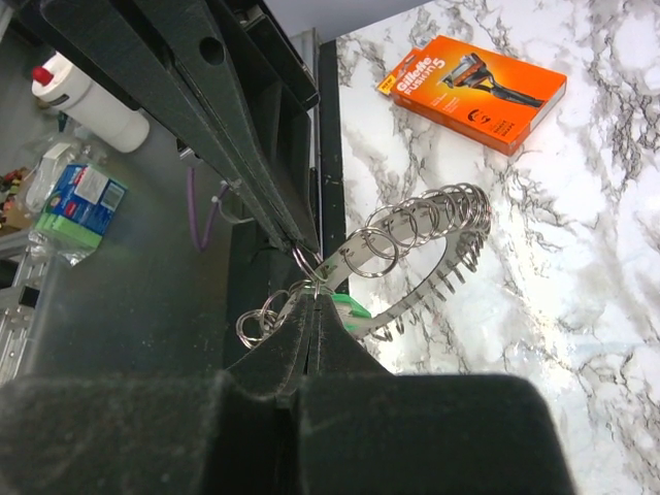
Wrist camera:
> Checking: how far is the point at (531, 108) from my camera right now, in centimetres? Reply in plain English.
In this image, the depth of the point at (531, 108) is roughly 43.1 centimetres.
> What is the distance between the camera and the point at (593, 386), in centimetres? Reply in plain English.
The estimated depth of the point at (593, 386) from the camera is 33.4 centimetres.
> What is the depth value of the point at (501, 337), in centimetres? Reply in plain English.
The distance between the lens and the point at (501, 337) is 37.5 centimetres.
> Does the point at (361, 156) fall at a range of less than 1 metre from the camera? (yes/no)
yes
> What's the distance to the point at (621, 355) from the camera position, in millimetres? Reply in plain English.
The point at (621, 355) lies at roughly 334 millimetres from the camera.
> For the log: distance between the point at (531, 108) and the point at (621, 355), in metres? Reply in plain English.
The distance from the point at (531, 108) to the point at (621, 355) is 0.260 metres.
